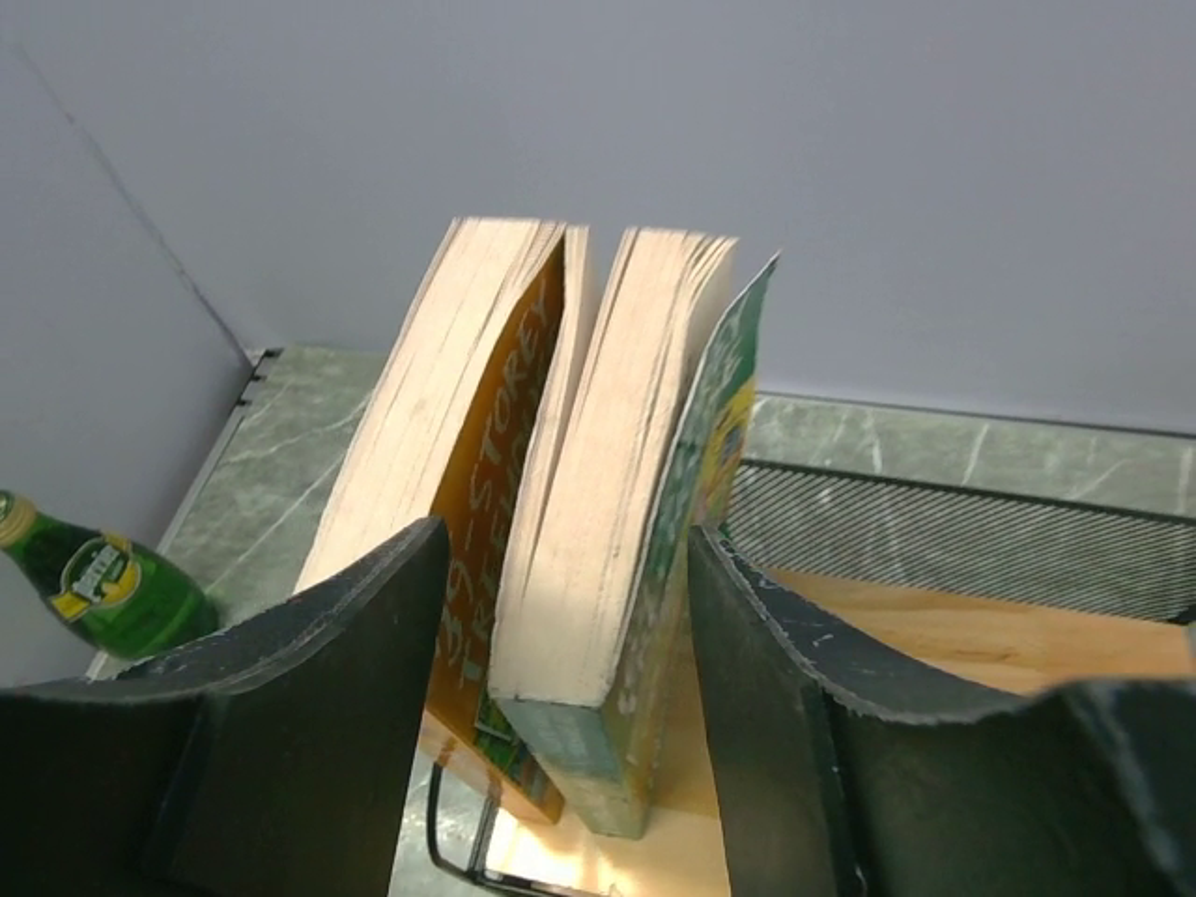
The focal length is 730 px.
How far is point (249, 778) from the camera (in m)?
0.067
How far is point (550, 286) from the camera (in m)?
0.201
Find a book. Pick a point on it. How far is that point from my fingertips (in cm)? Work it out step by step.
Where the fingertips would meet: pixel (566, 540), depth: about 14.9 cm
Book: pixel (591, 593), depth: about 14.5 cm
Forward = object depth - fingertip depth = 14.5 - 14.9 = -0.4 cm
Right of the fingertips: about 0.5 cm
Down from the fingertips: about 1.0 cm
Distance = sqrt(forward^2 + right^2 + down^2) = sqrt((-0.4)^2 + 0.5^2 + 1.0^2) = 1.2 cm
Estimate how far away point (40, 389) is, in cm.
49.5
